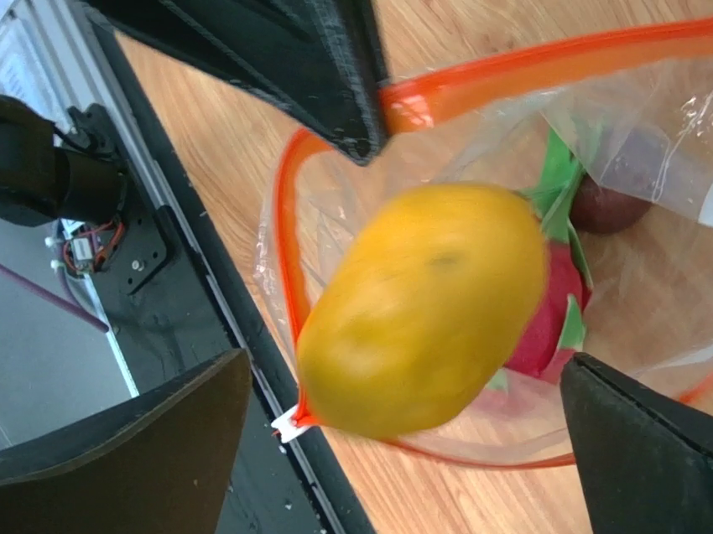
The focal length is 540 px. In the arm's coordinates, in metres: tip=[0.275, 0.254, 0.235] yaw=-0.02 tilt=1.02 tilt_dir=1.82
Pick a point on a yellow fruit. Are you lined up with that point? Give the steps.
Yellow fruit: pixel (423, 308)
Spot straight below the gripper: (401, 361)
Error right in the picture ≈ 0.011 m
Error up in the picture ≈ 0.013 m
Picture right, in the arm's axes = (cos(yaw), sin(yaw)) = (cos(-0.02), sin(-0.02)) = (1.000, -0.020)
Picture up, in the arm's axes = (-sin(yaw), cos(yaw)) = (0.020, 1.000)
Move = error right · picture right + error up · picture up = 0.011 · (1.000, -0.020) + 0.013 · (0.020, 1.000) = (0.011, 0.013) m
New position = tip + move = (0.275, 0.254) + (0.011, 0.013) = (0.286, 0.267) m
Length of the move = √(0.011² + 0.013²) = 0.017 m
Lined up (within 0.02 m)? 0.017 < 0.02, so yes
